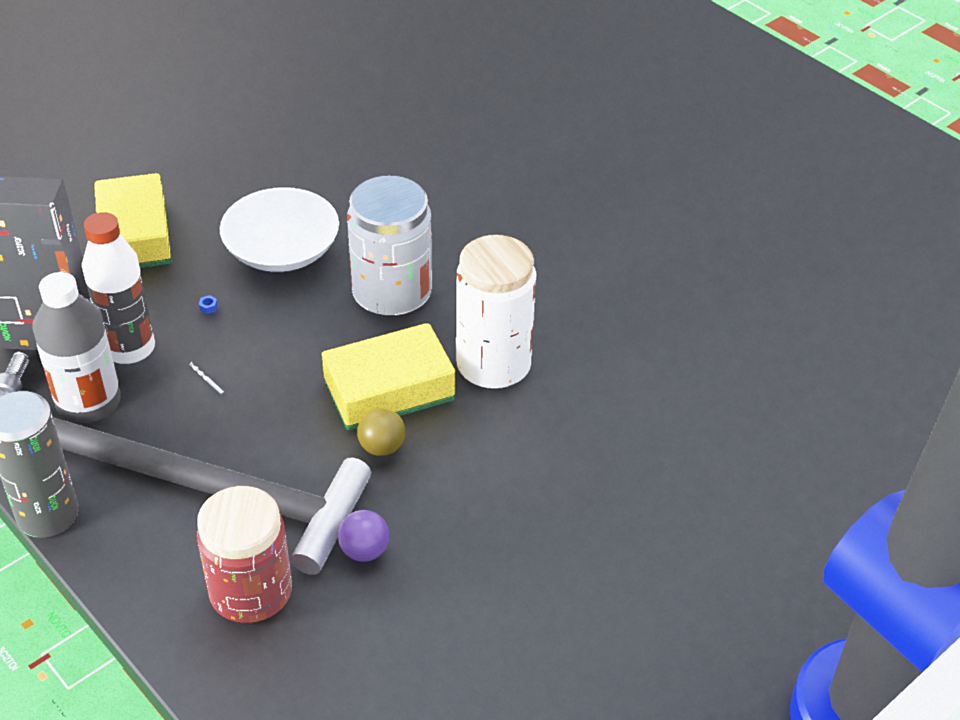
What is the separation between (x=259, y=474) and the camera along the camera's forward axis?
4.232 ft

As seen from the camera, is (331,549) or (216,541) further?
(331,549)

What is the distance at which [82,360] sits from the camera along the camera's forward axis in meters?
1.275

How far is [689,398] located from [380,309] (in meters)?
0.312

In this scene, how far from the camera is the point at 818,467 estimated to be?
1.305 meters

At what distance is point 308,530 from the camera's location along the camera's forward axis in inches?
47.95

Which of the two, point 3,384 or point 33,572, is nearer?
point 3,384

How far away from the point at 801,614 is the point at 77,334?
65.9 cm

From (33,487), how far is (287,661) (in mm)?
253

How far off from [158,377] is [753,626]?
594 mm

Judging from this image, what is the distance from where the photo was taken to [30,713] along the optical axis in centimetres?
181.6

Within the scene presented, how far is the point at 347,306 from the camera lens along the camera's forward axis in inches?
56.73

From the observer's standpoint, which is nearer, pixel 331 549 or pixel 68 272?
pixel 331 549

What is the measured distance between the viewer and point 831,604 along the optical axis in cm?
120.2

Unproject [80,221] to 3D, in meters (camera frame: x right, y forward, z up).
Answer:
(-0.420, 1.524, 0.146)

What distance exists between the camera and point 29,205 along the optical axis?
126.0 centimetres

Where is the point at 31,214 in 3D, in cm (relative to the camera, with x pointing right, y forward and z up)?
(-39.2, 126.7, 12.7)

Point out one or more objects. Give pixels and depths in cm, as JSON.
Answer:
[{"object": "bolt", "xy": [13, 374], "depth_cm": 134.5}, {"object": "jar", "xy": [495, 311], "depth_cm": 128.7}]
